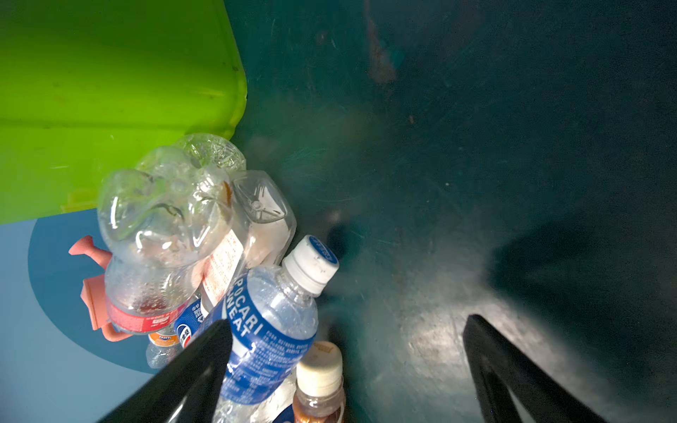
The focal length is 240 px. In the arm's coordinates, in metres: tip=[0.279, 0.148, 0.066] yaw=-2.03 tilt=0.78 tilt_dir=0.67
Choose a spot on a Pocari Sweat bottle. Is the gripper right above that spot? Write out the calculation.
Pocari Sweat bottle: pixel (270, 321)
Spot straight below the gripper: (400, 277)
Error right in the image: about -0.047 m
Error up in the image: about -0.019 m
Image right, in the arm's axes = (cos(yaw), sin(yaw)) = (cos(-2.03), sin(-2.03)) = (-0.443, -0.896)
Image up, in the arm's axes = (-sin(yaw), cos(yaw)) = (0.896, -0.443)
Move = error right * image right + error up * image up = -0.047 * (-0.443, -0.896) + (-0.019) * (0.896, -0.443) = (0.004, 0.051) m
Goal = tip + move = (0.279, 0.148) + (0.004, 0.051) = (0.283, 0.199) m
Length of the move = sqrt(0.004^2 + 0.051^2) = 0.051 m
Lined up (within 0.02 m)? 0.051 >= 0.02, so no
